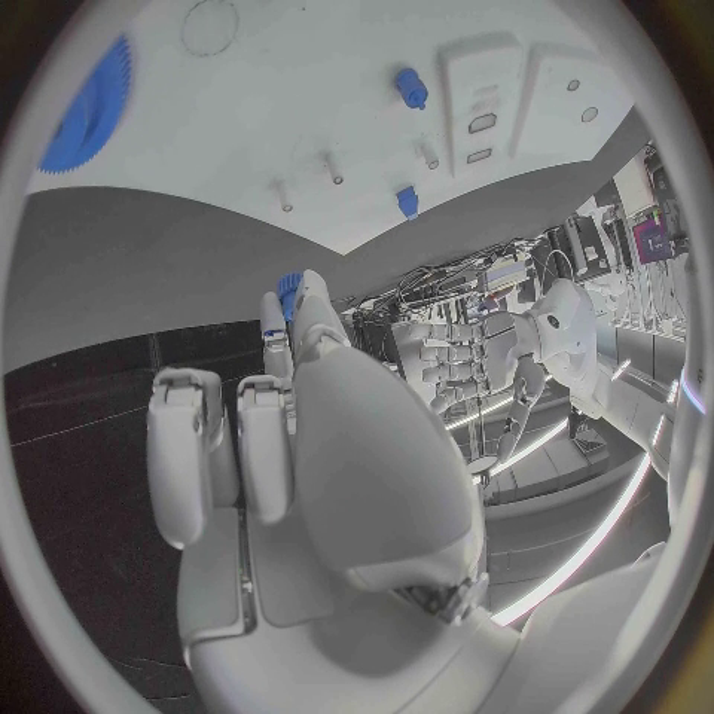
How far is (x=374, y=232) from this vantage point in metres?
0.248

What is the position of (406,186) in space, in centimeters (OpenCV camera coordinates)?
(5.7, -13.8, 17.1)

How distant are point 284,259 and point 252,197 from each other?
12.2 centimetres

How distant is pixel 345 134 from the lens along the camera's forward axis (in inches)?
3.99

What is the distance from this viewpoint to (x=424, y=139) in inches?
4.51

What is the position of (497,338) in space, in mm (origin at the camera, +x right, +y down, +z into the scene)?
(199, -20, 229)

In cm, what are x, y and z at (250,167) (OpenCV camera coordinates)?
(-6.6, -10.0, 10.0)

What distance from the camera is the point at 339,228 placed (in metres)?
0.215

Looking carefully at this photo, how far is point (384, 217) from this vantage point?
0.719 feet

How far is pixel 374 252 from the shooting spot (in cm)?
32.2

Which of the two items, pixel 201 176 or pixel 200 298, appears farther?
pixel 200 298

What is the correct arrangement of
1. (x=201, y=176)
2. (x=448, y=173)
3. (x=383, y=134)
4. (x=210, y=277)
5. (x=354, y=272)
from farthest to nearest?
1. (x=354, y=272)
2. (x=210, y=277)
3. (x=448, y=173)
4. (x=383, y=134)
5. (x=201, y=176)

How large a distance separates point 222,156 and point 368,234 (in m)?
0.197

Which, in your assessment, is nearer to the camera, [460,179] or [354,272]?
[460,179]

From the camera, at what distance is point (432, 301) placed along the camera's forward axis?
2.139 feet

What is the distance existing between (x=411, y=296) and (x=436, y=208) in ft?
1.540

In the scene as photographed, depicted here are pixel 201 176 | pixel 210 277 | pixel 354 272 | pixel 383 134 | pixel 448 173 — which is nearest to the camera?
pixel 201 176

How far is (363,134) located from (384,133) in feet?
0.051

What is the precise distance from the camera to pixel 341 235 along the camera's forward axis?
23.1 centimetres

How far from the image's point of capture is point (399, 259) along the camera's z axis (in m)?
0.395

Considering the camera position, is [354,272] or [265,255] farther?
[354,272]

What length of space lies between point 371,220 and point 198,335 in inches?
25.51

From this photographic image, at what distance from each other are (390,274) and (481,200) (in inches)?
11.17
